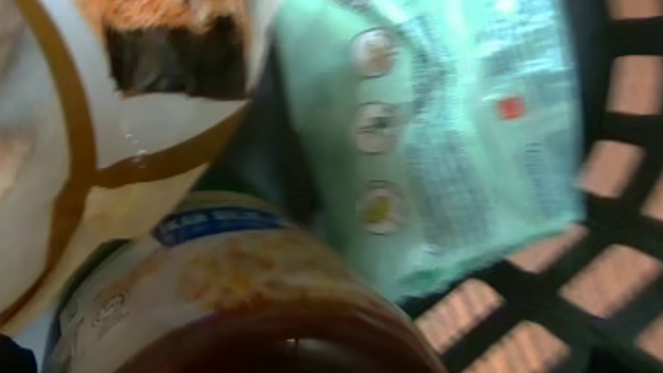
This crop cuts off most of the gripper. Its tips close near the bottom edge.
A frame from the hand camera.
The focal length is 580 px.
Q1. Identify whether the mint-green packet at [442, 41] is left or right of the gripper in the image.
A1. Right

Q2. How far does the arm still need to advance before the fingertips are even with the mint-green packet at [442, 41]?
A2. 67 mm

Q3. how far is the mint-green packet at [442, 41] off the gripper line vertically in the hand cam
A3. 38 mm up

